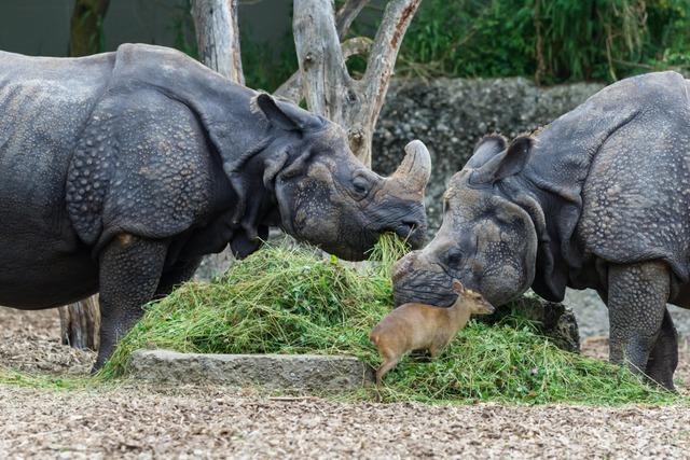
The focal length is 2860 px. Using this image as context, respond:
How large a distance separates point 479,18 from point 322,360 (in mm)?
13936

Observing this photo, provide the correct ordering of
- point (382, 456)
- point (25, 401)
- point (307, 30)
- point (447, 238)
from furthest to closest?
point (307, 30) > point (447, 238) > point (25, 401) > point (382, 456)

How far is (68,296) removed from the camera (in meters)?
19.3

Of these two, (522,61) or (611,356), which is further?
(522,61)

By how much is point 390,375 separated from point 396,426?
228 cm

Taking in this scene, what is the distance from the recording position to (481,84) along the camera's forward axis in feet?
95.1

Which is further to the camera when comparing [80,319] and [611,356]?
[80,319]

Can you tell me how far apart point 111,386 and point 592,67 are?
45.5 feet

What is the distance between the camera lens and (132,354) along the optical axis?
51.4ft

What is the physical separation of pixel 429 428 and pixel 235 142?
562 centimetres

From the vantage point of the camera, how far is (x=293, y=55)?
96.8 feet

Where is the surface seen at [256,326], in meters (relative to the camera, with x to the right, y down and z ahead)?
(-0.49, 0.54, 15.84)

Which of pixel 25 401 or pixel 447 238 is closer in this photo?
pixel 25 401

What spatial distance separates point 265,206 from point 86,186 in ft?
4.73

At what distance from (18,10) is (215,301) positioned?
14671 millimetres

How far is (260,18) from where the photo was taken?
30.7 metres

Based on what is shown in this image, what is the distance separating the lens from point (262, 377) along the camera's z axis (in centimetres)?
1507

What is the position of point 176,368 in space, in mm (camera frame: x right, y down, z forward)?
(-898, 740, 15227)

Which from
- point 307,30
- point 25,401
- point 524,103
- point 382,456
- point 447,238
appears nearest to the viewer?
point 382,456

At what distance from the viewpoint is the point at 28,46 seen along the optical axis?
30.5 meters

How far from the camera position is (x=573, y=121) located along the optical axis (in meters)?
17.9

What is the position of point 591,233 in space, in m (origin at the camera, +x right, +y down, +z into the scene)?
(1.46, 0.02, 16.92)

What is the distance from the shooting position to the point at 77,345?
22.9 m
